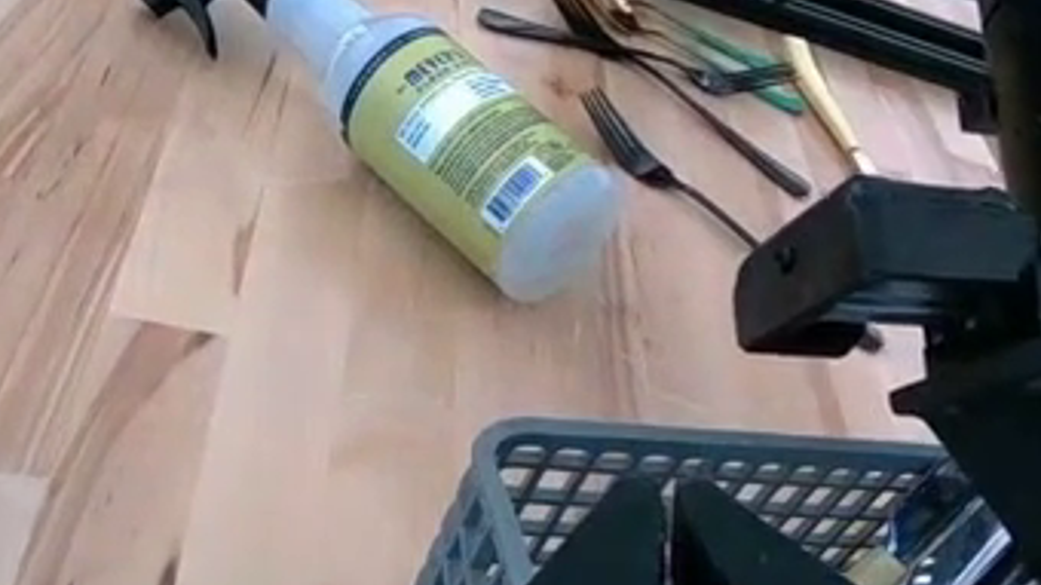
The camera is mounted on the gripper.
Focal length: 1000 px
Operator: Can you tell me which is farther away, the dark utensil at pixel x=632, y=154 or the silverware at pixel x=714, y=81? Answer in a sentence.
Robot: The silverware lies farther out.
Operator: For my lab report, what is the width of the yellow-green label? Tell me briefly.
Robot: Just about 6.6 centimetres.
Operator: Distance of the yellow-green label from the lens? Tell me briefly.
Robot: Close to 40.7 centimetres.
